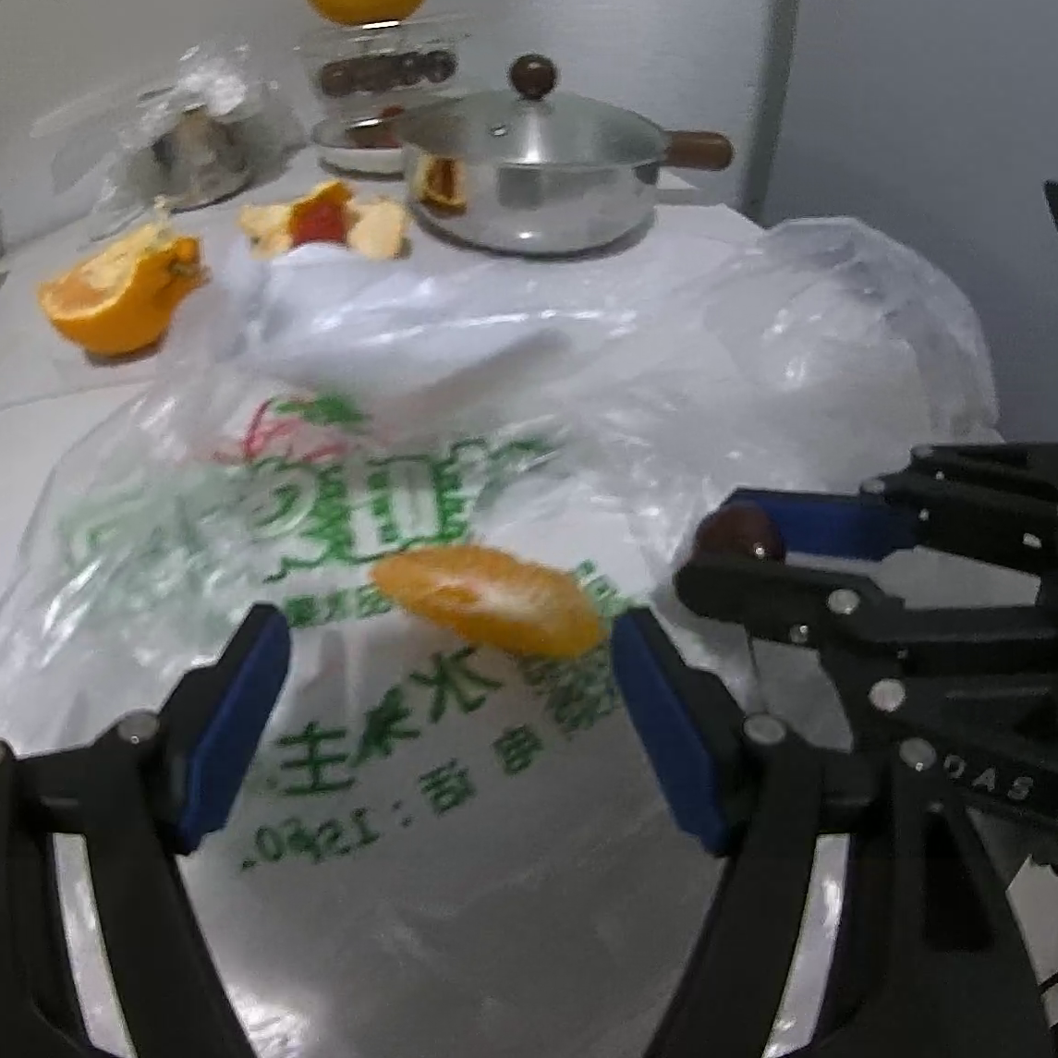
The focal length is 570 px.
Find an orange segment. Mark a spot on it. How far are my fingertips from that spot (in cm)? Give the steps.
Where the fingertips would meet: at (445, 619), depth ≈ 13.1 cm
Orange segment: at (508, 602), depth ≈ 14.3 cm
Forward = object depth − fingertip depth = 14.3 − 13.1 = 1.2 cm
Right of the fingertips ≈ 1.6 cm
Down from the fingertips ≈ -0.1 cm
Total distance = √(forward² + right² + down²) = √(1.2² + 1.6² + (-0.1)²) = 2.0 cm
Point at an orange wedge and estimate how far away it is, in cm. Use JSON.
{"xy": [114, 302], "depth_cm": 22.3}
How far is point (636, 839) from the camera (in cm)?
12.2
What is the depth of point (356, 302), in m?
0.140
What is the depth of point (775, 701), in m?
0.142
